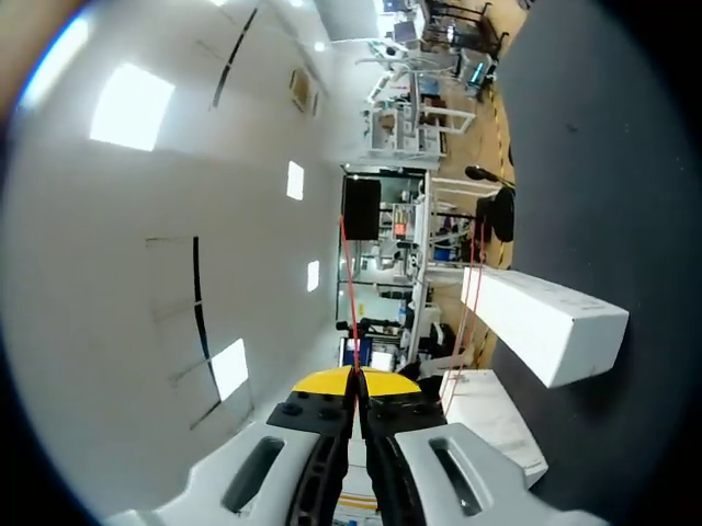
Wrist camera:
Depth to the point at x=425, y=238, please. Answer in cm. Looks like 172.0 cm.
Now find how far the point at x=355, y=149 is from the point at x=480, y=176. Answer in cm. Roughly 399.6 cm.
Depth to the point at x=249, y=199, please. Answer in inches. Around 94.8 in.
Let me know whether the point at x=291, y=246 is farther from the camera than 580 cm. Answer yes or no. No
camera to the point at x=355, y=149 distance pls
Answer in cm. Roughly 440.9 cm from the viewpoint.
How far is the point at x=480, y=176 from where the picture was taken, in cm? Around 102.1 cm.
